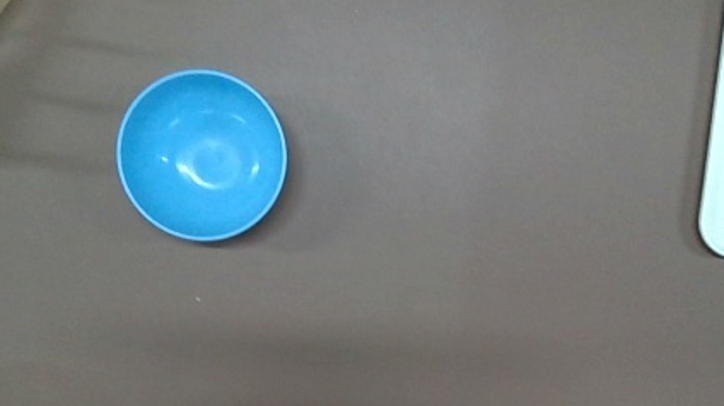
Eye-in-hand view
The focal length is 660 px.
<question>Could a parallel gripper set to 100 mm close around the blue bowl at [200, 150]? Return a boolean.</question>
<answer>False</answer>
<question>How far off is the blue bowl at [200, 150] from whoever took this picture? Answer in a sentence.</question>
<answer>Relative to the camera, the blue bowl at [200, 150] sits at a depth of 564 mm.</answer>
